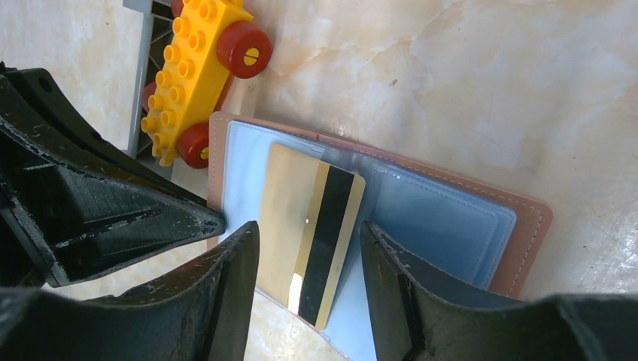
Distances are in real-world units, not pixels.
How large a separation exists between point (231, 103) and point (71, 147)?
85mm

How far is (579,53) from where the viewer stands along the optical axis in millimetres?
106

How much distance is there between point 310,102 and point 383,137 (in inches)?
1.74

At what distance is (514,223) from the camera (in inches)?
4.55

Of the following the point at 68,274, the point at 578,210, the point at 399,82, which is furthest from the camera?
the point at 68,274

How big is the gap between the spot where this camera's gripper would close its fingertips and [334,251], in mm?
16

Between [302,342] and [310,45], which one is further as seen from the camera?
[302,342]

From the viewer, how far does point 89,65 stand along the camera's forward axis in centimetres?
30.2

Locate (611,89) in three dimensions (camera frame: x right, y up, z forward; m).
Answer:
(0.093, 0.030, 0.103)

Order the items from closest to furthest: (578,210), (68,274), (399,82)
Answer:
(578,210), (399,82), (68,274)

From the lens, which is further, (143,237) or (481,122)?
(143,237)

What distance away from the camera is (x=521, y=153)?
0.12 metres

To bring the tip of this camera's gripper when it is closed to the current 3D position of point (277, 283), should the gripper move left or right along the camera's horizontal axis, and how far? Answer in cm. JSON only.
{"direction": "left", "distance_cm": 1.9}

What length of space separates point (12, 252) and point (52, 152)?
0.06 metres

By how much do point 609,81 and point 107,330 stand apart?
145 mm

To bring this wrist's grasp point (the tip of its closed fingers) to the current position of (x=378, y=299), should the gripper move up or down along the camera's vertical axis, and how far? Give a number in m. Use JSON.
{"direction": "down", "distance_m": 0.017}

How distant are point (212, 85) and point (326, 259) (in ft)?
0.38

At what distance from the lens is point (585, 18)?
0.10 metres

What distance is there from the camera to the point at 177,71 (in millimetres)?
180

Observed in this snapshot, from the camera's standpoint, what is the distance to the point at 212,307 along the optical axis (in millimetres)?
76

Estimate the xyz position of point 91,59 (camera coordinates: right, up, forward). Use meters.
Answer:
(-0.212, 0.115, 0.298)

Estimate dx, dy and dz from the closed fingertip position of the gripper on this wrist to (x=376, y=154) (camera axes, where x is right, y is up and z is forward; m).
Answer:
(0.030, 0.033, 0.000)

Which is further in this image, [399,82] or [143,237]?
[143,237]

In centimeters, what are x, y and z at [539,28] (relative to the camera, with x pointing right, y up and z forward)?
(7.6, 5.3, 11.1)

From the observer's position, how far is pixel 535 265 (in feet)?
0.39

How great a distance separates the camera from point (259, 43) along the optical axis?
0.17 metres

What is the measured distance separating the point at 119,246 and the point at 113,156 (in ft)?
0.16
